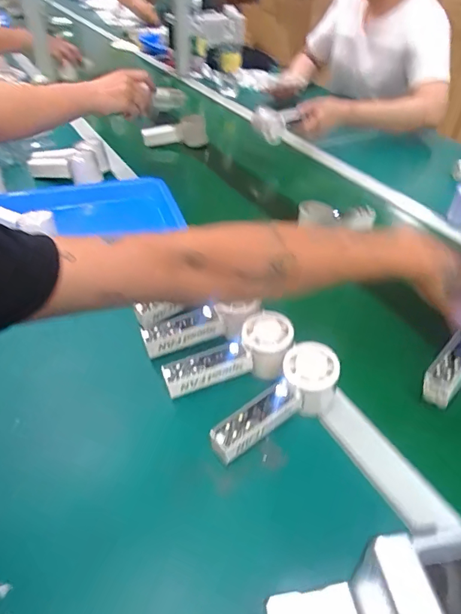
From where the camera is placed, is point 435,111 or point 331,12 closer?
point 435,111

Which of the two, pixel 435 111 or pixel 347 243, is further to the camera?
pixel 435 111

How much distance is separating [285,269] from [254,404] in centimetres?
14.2

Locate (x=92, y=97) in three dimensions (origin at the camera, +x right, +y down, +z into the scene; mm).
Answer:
(-254, -385, 828)

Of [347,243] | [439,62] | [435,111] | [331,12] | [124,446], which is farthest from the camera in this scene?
[331,12]

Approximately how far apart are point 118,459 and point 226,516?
15.5 cm

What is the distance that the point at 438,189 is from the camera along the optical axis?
108.5cm

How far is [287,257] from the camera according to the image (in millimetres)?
415

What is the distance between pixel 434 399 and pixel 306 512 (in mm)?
187

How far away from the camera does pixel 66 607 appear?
48.3cm

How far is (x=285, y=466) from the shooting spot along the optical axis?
20.97 inches

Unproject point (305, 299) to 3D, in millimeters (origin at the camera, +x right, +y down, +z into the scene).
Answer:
(107, -11, 643)

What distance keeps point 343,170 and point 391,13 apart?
2.135 ft

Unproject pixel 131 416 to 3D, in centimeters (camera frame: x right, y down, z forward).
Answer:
(-13.3, 14.7, 60.5)

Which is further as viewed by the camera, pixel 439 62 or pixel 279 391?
pixel 439 62

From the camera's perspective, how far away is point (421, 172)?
1110 mm

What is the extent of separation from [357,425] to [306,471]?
9.5cm

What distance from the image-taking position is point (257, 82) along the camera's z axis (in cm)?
148.3

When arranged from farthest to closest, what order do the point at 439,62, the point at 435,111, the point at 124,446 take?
the point at 439,62, the point at 435,111, the point at 124,446

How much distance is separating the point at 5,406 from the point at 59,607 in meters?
0.243

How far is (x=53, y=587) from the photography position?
19.50 inches

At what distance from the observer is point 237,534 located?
529mm

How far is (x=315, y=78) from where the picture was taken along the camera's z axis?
5.385 ft
